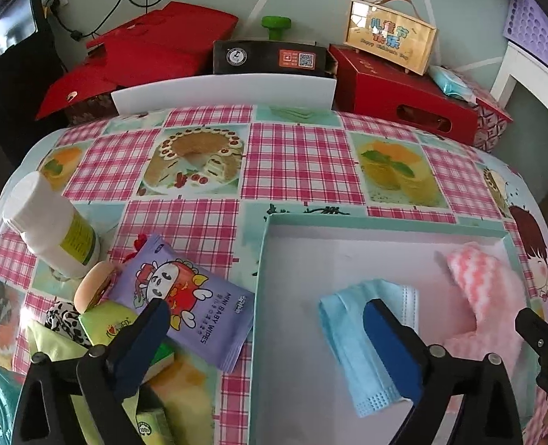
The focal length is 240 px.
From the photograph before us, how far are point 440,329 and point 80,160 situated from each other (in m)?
0.480

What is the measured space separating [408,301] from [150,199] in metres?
0.253

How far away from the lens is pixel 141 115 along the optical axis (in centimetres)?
31.0

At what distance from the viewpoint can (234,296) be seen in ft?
0.539

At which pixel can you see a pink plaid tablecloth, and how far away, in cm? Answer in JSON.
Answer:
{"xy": [297, 161], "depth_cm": 25.7}

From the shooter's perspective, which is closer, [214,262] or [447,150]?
[214,262]

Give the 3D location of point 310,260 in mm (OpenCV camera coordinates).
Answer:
(30, 31, 189)

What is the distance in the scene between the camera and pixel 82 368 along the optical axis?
1.86 inches

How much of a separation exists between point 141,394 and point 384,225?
23.9cm

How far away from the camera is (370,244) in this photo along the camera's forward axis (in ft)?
0.654

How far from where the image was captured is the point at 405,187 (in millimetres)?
245

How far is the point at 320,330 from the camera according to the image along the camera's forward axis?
15.8 cm

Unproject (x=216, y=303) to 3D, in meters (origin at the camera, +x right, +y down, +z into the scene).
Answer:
(-0.040, 0.056, 0.157)

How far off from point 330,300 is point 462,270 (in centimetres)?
12.0

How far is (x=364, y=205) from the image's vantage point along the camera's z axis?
0.745 ft

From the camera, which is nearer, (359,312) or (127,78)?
(359,312)

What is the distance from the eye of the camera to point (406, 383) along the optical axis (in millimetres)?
60

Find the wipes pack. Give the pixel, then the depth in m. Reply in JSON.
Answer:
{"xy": [193, 301], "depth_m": 0.151}

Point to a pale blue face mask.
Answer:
[364,341]

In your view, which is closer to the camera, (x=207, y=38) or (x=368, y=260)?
(x=368, y=260)
